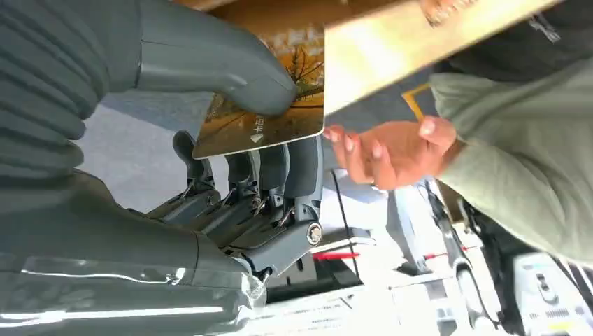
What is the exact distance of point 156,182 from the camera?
2.478m

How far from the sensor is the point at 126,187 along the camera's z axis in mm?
2447

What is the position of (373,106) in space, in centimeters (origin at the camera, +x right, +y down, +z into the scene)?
(53.2, -44.4, 210.0)

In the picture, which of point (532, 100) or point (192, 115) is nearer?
point (532, 100)

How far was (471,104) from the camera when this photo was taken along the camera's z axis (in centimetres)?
70.5

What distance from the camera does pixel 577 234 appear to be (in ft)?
1.678

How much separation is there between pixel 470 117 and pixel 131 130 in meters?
1.780

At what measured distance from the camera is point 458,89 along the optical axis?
716 mm

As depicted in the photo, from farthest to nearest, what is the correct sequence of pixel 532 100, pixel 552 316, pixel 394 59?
pixel 552 316
pixel 532 100
pixel 394 59

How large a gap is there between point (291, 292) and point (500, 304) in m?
1.225

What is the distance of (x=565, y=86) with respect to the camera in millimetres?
587

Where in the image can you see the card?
(261, 121)

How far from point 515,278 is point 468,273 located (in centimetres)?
21.3

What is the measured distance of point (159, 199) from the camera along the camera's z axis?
2.801 m

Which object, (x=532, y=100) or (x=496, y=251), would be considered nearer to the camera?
(x=532, y=100)

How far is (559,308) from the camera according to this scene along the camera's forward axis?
4.511ft

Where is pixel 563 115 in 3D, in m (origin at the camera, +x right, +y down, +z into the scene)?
(0.512, -0.106, 0.576)

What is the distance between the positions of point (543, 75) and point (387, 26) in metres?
0.440
